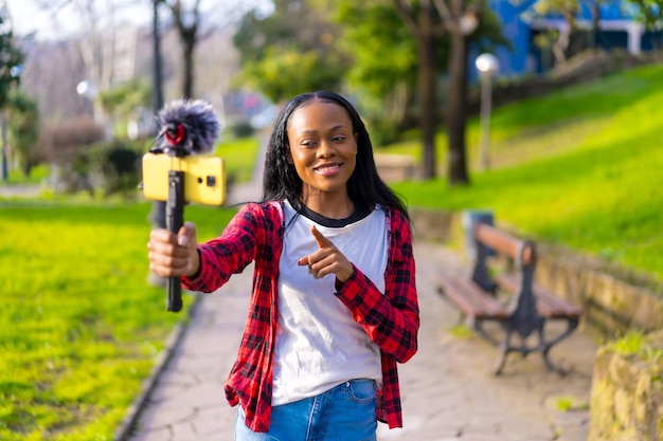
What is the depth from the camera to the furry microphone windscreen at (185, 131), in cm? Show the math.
Opposite edges: (156, 128), (220, 128)
Real size parallel to the image plane ≈ 16.1 cm
Size in the image = 220 - 156 = 64 px
Focal length ≈ 920 px
Distance = focal length * real size / size in the image = 920 * 16.1 / 64 = 231.4 cm
